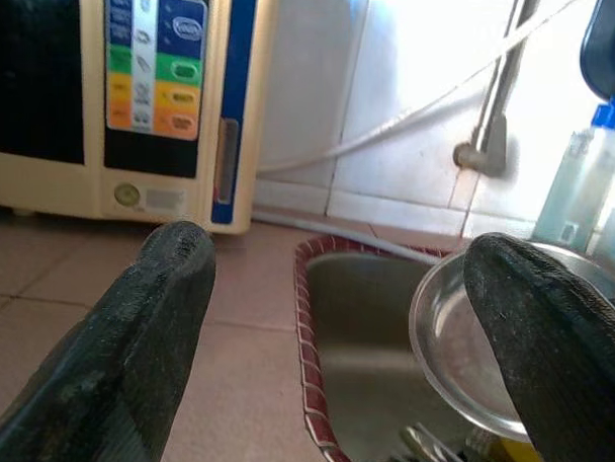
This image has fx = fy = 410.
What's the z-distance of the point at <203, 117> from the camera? 0.322m.
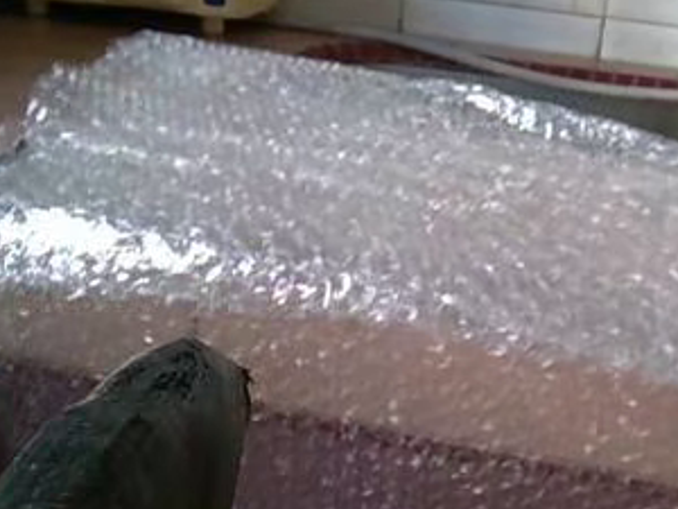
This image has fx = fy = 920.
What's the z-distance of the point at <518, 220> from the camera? 0.369m.
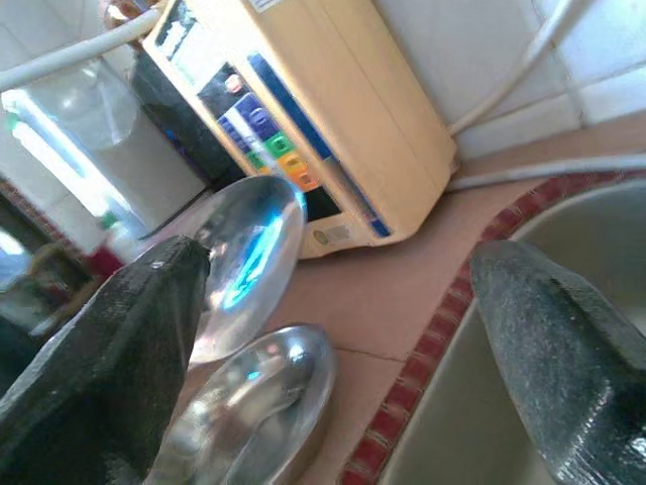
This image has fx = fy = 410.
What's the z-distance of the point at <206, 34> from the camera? 0.324m.
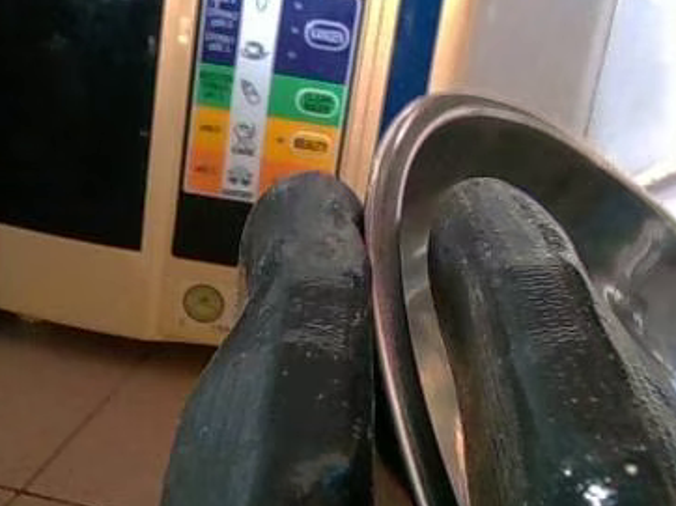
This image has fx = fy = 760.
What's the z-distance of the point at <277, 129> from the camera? 0.337m.
